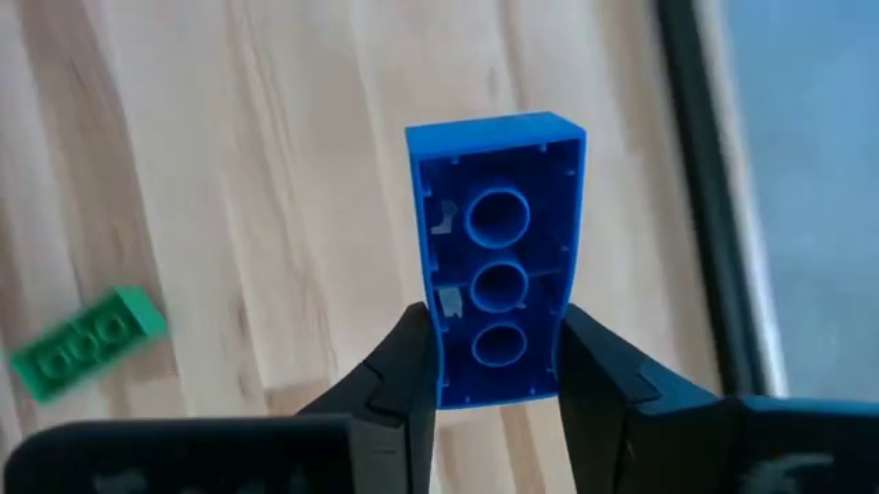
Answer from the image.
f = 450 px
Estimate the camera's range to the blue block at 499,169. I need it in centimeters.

8.3 centimeters

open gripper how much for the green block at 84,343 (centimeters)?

3.1 centimeters

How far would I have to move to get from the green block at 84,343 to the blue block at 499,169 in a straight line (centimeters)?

25.7 centimeters

